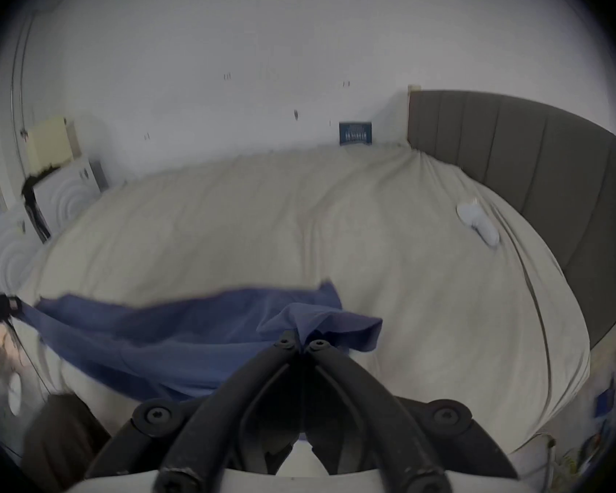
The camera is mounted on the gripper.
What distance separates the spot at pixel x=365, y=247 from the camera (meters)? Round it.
0.33 m
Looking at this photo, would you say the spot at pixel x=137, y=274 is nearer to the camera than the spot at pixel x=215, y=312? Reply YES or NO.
NO
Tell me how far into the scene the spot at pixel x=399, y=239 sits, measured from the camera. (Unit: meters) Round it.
0.34 m
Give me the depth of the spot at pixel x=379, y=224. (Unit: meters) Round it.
0.37 m
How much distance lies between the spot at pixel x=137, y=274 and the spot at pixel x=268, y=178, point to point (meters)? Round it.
0.46 m
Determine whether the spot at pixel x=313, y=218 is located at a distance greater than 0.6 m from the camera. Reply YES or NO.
NO
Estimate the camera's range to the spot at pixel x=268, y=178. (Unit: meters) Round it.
0.62 m
